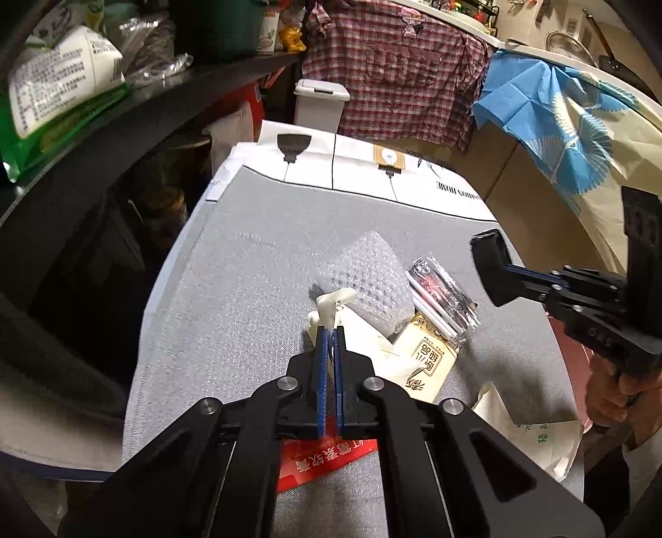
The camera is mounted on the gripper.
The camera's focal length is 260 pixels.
> What's the depth to point (x=166, y=424)?
A. 4 centimeters B. 19 centimeters C. 12 centimeters D. 7 centimeters
C. 12 centimeters
> Work out how far point (x=358, y=360) is from the camera's viewpoint.
A. 13 centimeters B. 9 centimeters C. 7 centimeters
B. 9 centimeters
> Can you estimate how far point (x=213, y=225) is from point (x=183, y=115)?
A. 11 centimeters B. 6 centimeters C. 3 centimeters
A. 11 centimeters
> For the log: distance between point (x=194, y=282) and point (x=472, y=119)?
A. 247 centimeters B. 121 centimeters C. 173 centimeters D. 85 centimeters
B. 121 centimeters
> Point (x=194, y=282) or point (x=281, y=429): which one is farther away from the camera?
A. point (x=281, y=429) B. point (x=194, y=282)
B. point (x=194, y=282)
> Point (x=213, y=225) — depth?
A. 40 centimeters B. 7 centimeters C. 23 centimeters D. 13 centimeters
C. 23 centimeters
> From this vantage point, how far off is point (x=472, y=119)?
A. 40 centimeters B. 87 centimeters C. 18 centimeters
B. 87 centimeters
